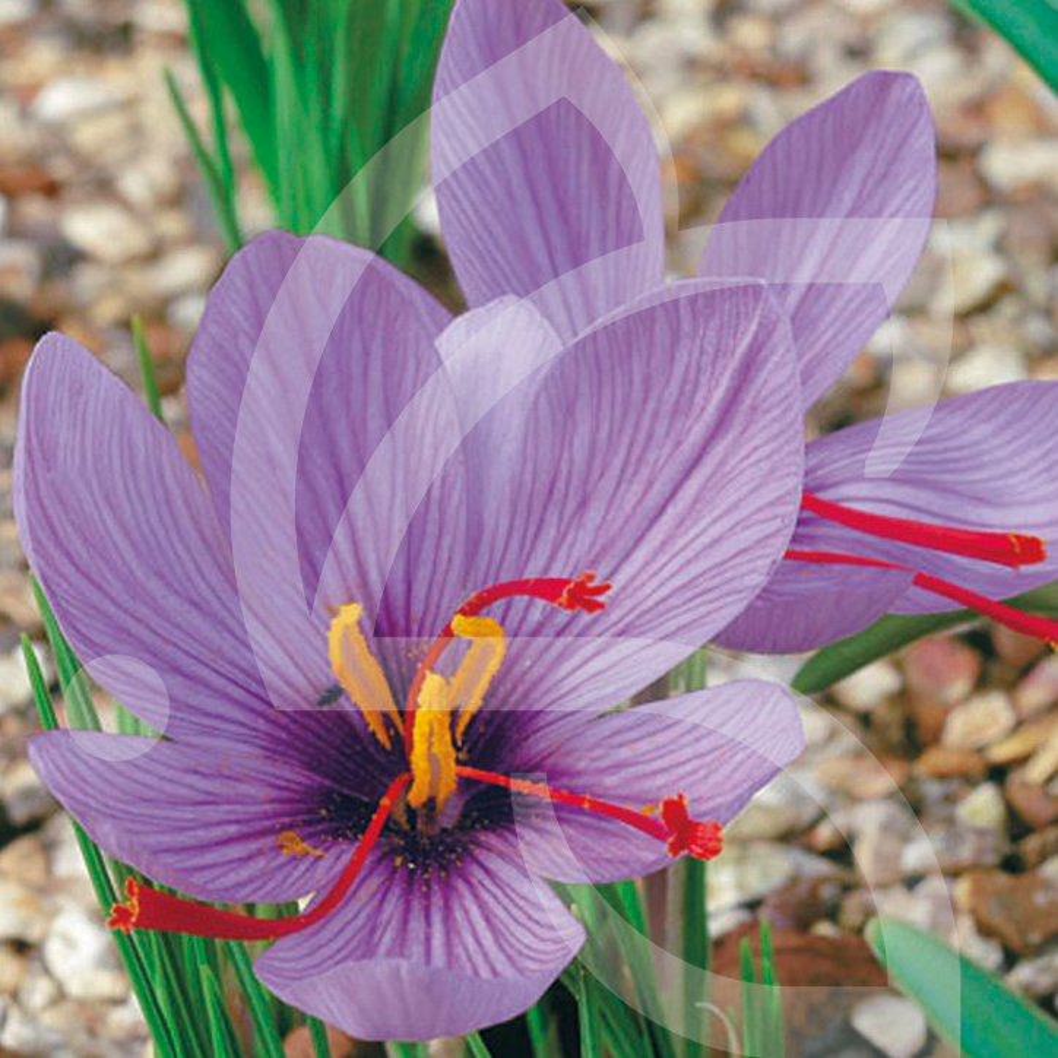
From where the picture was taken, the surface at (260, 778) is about 22.7 centimeters away.
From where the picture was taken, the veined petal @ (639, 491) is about 22.4 centimeters away.
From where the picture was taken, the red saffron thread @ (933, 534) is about 22.6 centimeters away.
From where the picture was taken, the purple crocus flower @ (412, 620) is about 23.8 centimeters away.
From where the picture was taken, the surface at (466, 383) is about 23.4 centimeters away.
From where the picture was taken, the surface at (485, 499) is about 23.2 centimeters away.
